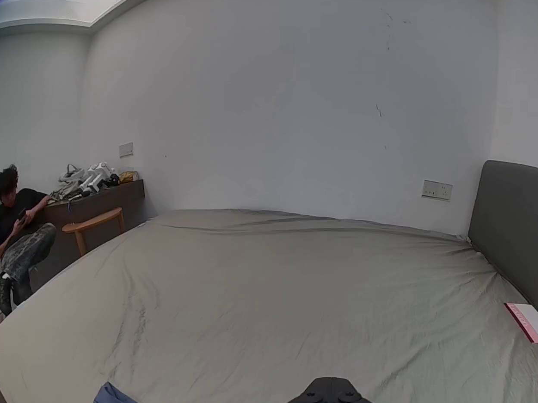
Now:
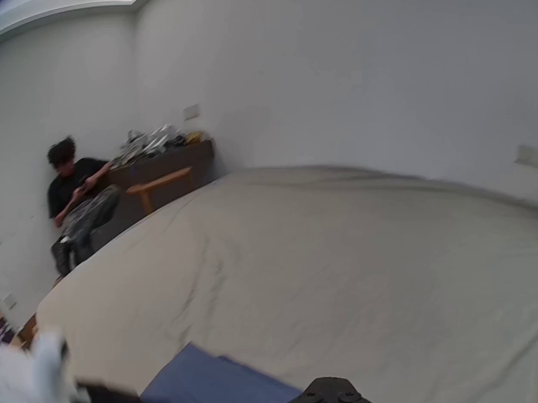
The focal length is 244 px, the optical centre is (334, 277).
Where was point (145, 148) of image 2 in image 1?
[81, 185]
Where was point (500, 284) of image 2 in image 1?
[388, 313]
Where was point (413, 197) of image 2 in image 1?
[321, 238]
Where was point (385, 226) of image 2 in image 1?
[288, 269]
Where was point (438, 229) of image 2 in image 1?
[337, 268]
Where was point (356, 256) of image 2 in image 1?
[258, 299]
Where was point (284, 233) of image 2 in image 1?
[199, 278]
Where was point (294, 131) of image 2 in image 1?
[217, 176]
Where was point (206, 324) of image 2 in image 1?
[132, 361]
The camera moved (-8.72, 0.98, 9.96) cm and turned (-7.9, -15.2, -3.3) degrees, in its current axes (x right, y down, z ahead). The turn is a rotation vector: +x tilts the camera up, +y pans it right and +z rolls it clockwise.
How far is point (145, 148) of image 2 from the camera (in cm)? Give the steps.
Same point in image 1: (81, 185)
Lens distortion: too large to triangulate
Depth by eye ≈ 122.4 cm
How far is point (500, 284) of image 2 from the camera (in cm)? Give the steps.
Same point in image 1: (388, 313)
Lens distortion: too large to triangulate
Depth by eye ≈ 49.9 cm
